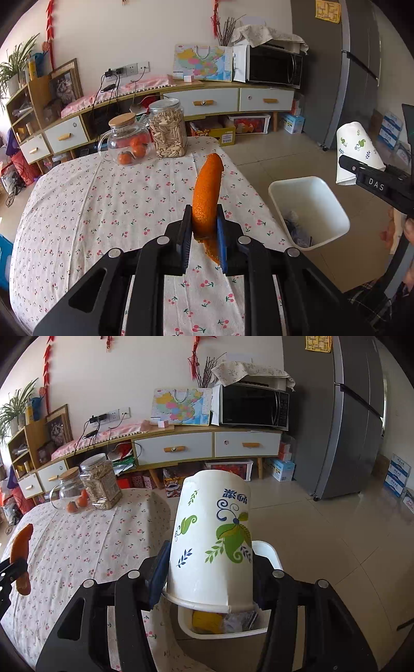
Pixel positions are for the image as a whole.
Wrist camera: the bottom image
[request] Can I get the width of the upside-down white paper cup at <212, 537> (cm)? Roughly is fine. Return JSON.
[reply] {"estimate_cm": 5}
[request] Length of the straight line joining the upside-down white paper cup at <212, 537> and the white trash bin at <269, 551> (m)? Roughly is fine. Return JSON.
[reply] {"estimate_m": 0.33}
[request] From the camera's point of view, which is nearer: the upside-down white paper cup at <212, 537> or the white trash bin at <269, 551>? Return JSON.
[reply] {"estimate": "upside-down white paper cup"}
